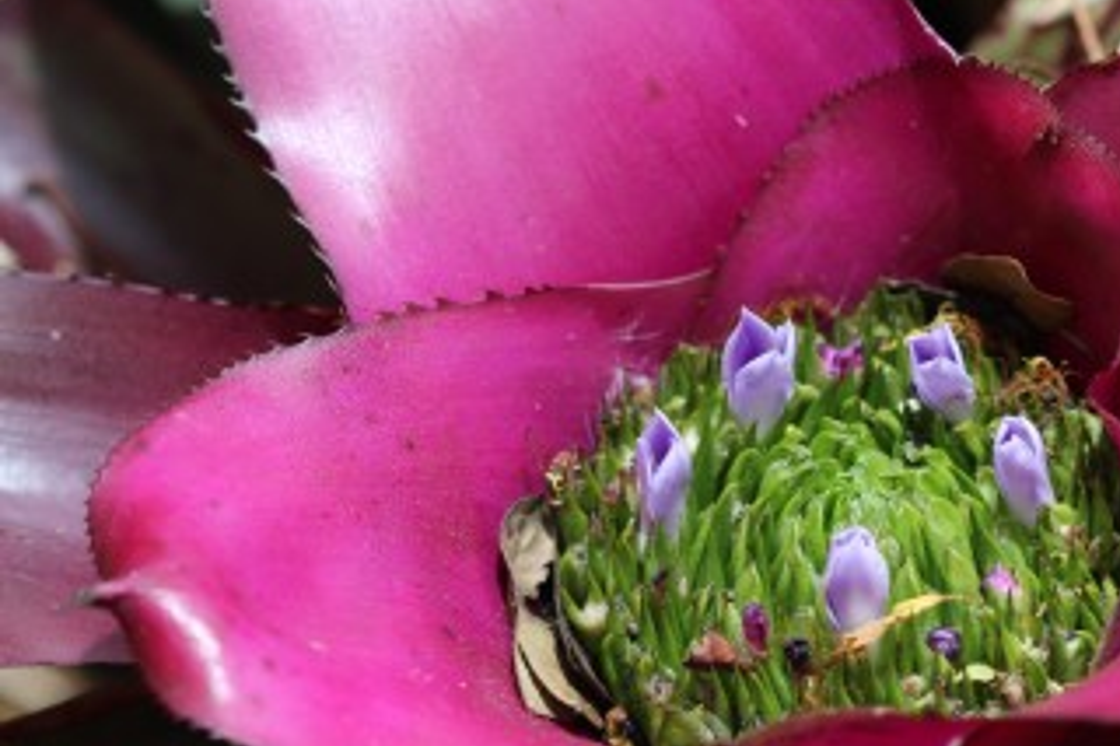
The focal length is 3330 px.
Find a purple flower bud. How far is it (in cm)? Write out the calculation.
Pixel: (663, 474)
Opposite edges: (659, 411), (670, 534)
Size in pixels = √((670 - 659)² + (534 - 411)²) = 123 px
True size ≈ 1.2 cm
Depth = focal length · true size / size in pixels = 3330 · 1.2 / 123 = 32.5 cm
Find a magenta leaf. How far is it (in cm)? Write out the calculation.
Pixel: (365, 537)
Opposite edges: (197, 719), (666, 285)
Size in pixels = √((666 - 197)² + (719 - 285)²) = 639 px
True size ≈ 5.9 cm
Depth = focal length · true size / size in pixels = 3330 · 5.9 / 639 = 30.7 cm
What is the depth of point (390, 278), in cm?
33.7
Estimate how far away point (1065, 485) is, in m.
0.33
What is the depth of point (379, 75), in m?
0.34
